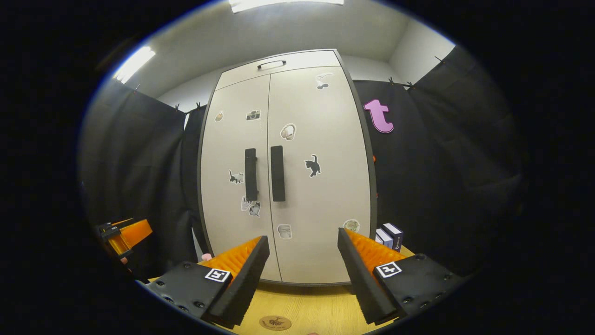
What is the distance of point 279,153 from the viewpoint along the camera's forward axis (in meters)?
0.35

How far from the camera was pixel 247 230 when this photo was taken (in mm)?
375

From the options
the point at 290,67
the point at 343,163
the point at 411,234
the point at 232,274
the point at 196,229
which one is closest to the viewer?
the point at 232,274

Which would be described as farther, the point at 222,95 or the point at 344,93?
the point at 222,95

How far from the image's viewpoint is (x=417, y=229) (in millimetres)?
698

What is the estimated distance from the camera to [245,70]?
45.4 centimetres

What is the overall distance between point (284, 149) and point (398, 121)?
88.0 cm

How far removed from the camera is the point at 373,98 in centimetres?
84.0

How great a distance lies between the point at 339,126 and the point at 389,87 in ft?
3.20

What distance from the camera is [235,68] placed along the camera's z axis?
0.47 metres

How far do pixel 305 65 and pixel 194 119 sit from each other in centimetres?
107.7

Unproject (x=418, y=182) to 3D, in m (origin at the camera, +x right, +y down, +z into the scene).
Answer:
(0.779, 0.084, 0.732)

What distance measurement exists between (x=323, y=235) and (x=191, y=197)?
104.9 centimetres

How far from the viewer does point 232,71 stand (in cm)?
47.1

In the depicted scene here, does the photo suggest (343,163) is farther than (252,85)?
No

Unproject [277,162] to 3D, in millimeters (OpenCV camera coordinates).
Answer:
(-49, -23, 349)

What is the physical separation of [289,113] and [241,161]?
8.06 inches

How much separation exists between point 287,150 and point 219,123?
0.896 ft

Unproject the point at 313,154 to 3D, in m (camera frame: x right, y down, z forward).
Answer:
(0.038, -0.048, 0.367)

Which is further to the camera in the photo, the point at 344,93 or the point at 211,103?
the point at 211,103

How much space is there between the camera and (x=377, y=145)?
0.81m

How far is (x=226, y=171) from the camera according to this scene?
0.40m

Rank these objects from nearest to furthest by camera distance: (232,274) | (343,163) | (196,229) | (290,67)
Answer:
(232,274) < (343,163) < (290,67) < (196,229)
